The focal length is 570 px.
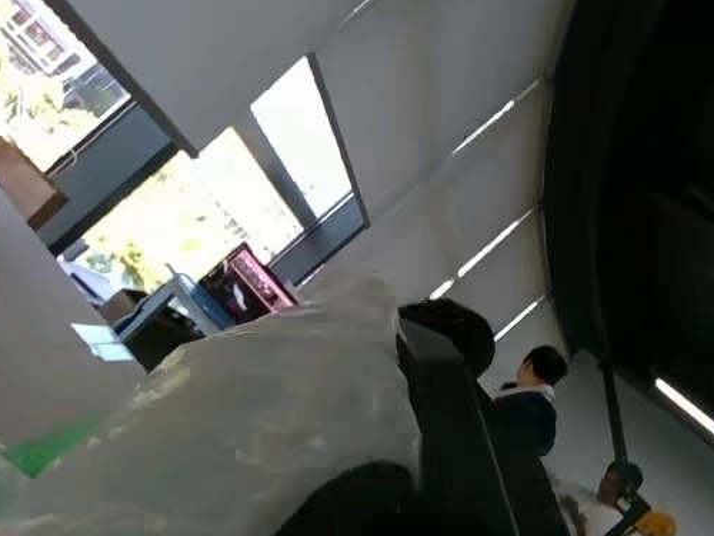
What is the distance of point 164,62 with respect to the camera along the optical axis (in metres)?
1.283

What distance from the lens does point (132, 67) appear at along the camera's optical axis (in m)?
1.233

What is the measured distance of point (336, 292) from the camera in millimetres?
87

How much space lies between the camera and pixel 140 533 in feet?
0.228

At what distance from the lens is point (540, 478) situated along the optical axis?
2.50 inches

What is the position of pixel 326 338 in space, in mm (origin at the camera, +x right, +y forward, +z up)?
(-4, 78, -10)

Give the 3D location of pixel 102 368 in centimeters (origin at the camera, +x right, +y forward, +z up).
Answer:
(-30.5, 65.0, -12.0)

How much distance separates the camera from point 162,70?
4.243ft

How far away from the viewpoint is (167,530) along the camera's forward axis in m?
0.070

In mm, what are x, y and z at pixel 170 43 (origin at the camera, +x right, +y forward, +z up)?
(-416, 1254, 502)

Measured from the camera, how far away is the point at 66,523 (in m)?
0.070

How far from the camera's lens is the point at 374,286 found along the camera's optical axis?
0.088 m
